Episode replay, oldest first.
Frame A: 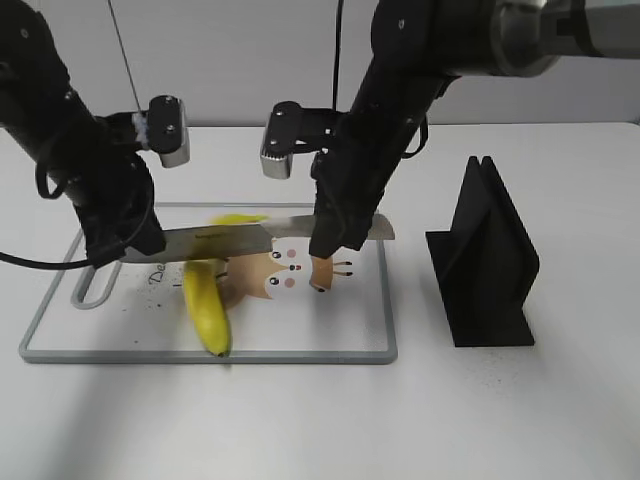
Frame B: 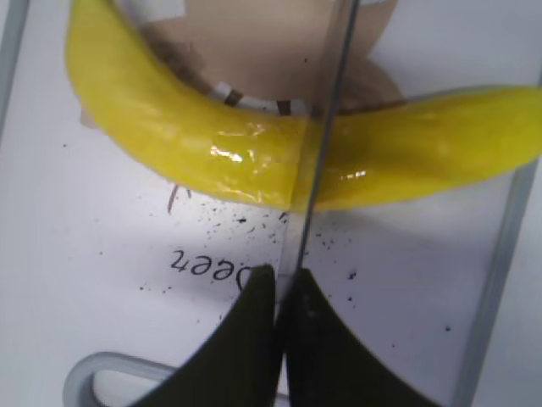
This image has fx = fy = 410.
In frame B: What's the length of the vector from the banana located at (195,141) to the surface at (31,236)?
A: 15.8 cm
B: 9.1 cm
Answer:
B
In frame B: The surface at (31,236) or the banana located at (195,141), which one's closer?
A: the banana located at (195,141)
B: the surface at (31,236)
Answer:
A
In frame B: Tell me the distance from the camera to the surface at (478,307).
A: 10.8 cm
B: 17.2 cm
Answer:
B
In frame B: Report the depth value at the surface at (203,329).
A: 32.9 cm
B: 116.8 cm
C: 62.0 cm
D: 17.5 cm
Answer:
D
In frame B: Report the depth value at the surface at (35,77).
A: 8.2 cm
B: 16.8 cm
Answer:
B
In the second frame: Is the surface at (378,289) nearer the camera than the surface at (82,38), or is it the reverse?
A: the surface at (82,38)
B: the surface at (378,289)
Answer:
A
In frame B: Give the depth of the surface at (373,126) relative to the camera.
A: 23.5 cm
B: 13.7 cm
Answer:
B
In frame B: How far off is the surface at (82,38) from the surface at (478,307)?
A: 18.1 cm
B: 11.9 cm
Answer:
A
